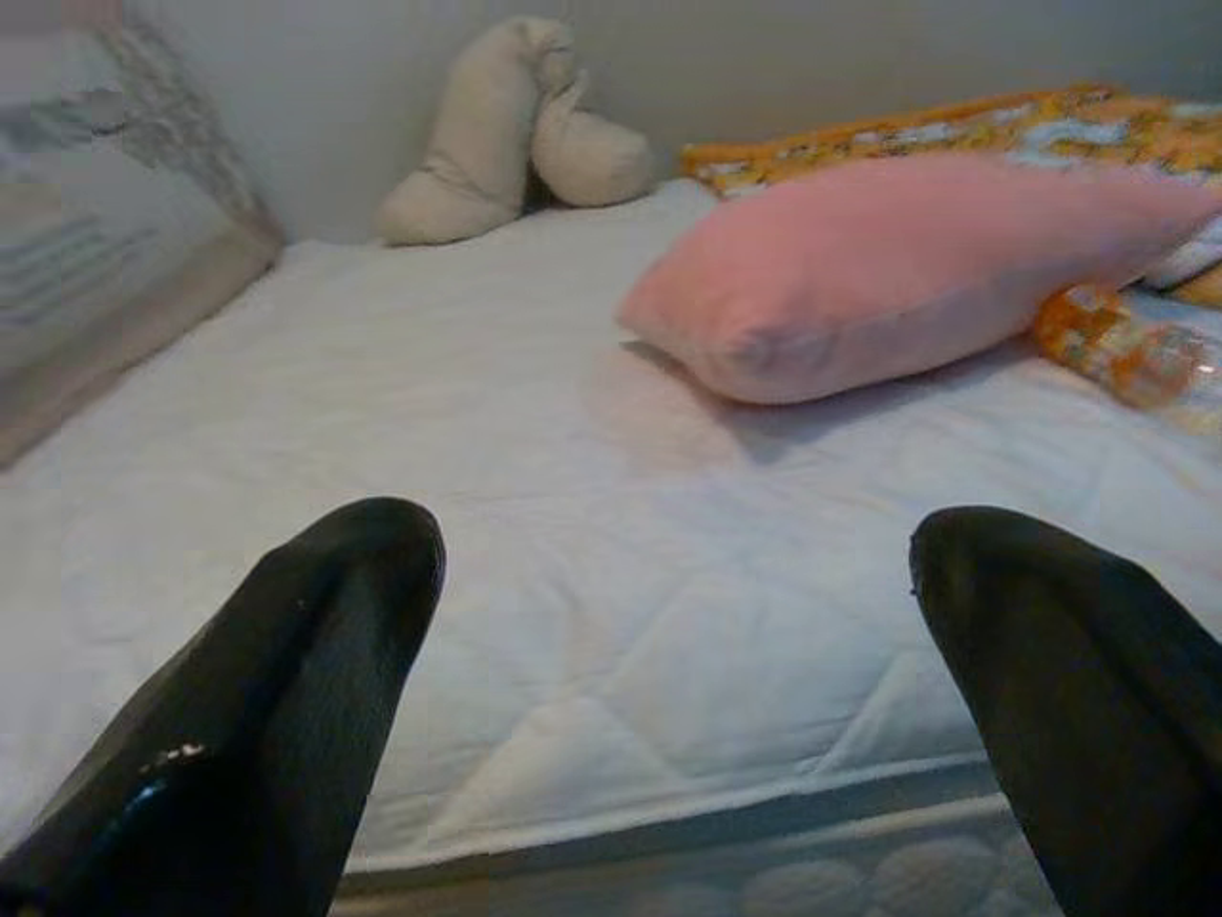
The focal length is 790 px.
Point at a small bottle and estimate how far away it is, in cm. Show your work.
Pixel: (1159, 367)
Edges: (1120, 400), (1157, 323)
Size in the image = sqrt((1157 - 1120)^2 + (400 - 323)^2) = 85 px
Real size ≈ 5.2 cm
Depth = focal length * real size / size in the image = 790 * 5.2 / 85 = 48.3 cm
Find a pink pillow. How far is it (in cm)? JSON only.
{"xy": [854, 276], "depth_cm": 49.9}
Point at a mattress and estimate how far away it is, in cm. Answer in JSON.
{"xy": [680, 635], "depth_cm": 39.8}
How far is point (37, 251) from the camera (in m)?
0.849
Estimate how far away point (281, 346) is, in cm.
89.3
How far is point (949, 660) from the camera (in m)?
0.098
